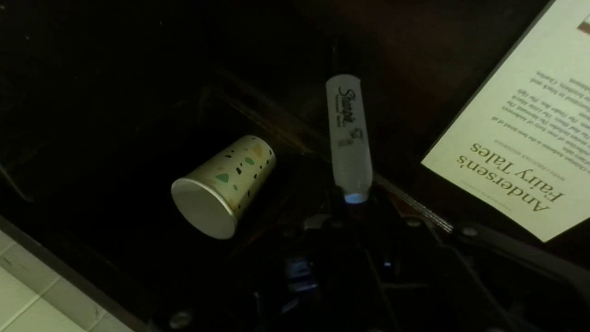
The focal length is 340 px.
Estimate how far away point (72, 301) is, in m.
0.411
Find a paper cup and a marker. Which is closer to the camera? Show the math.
Paper cup: pixel (226, 184), depth ≈ 35.3 cm
Marker: pixel (348, 139), depth ≈ 17.2 cm
Depths: 17.2 < 35.3
Answer: marker
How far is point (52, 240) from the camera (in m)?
0.239
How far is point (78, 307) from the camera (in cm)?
41.4
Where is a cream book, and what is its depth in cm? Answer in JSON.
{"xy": [511, 139], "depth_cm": 26.9}
